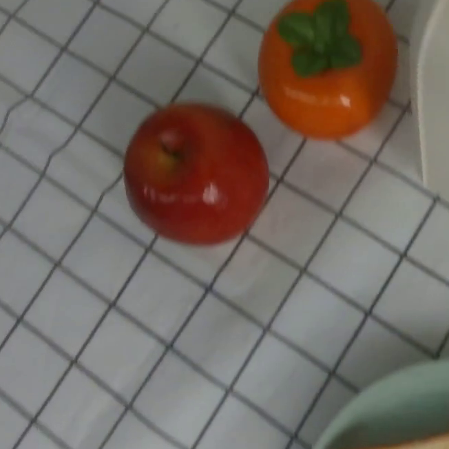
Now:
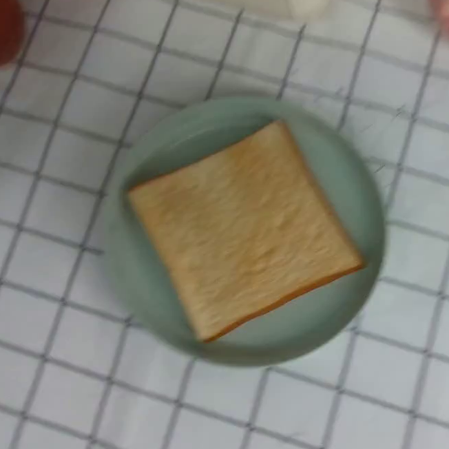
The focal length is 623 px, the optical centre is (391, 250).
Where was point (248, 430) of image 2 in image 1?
out of view
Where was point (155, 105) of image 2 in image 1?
[383, 330]
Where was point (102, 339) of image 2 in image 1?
out of view
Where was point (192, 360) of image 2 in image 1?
out of view
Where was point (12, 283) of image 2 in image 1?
out of view
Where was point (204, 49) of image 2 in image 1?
out of view
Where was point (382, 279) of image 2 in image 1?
out of view
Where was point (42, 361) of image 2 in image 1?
out of view
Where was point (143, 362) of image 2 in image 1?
out of view
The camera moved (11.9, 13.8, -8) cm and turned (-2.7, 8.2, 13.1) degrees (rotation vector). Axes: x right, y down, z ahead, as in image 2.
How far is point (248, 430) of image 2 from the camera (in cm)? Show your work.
In image 1: out of view, so can't triangulate
Depth ≈ 40.2 cm
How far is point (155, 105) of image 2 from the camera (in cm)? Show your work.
In image 1: (383, 330)
Lens distortion: small
Corrected for the turn = (383, 330) rotated by (2.7, -8.2, -13.1) degrees = (309, 311)
Shift in y = 311 - 105 = 206 px
Pixels from centre = 311 - 250 = 61 px
Depth = (focal length · move down - pixels from centre · move ahead) / shift = (623 · 13.8 - 61 · (-8)) / 206 = (8597.4 - (-488)) / 206 = 9085.4 / 206 = 44.1 cm
